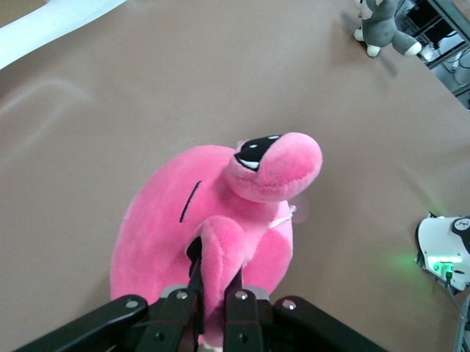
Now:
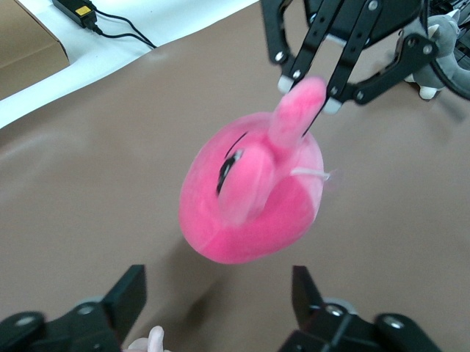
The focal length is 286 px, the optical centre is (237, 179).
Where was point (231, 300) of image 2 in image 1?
hidden
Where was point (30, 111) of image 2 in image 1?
[19, 56]
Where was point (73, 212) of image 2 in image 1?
[99, 161]
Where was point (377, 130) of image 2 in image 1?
[340, 82]
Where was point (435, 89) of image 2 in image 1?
[379, 48]
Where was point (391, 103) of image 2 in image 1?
[348, 58]
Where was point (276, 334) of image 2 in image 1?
hidden
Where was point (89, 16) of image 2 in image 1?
out of view
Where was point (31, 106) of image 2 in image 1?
[19, 50]
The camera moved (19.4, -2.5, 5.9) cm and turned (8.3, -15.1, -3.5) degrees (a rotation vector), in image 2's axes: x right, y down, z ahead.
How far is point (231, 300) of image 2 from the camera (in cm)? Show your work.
In image 1: hidden, so can't triangulate
Depth by eye ≈ 51.2 cm
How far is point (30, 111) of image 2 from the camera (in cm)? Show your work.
In image 1: (19, 56)
Lens distortion: small
Corrected for the turn = (19, 56) rotated by (-8.3, 15.1, 3.5) degrees = (132, 107)
Parallax in x = 132 − 30 = 102 px
Pixels from centre = 132 − 237 = -105 px
Depth = (focal length × move right − pixels from centre × move ahead) / parallax = (286 × 19.4 − (-105) × 5.9) / 102 = (5548.4 − (-619.5)) / 102 = 6167.9 / 102 = 60.5 cm
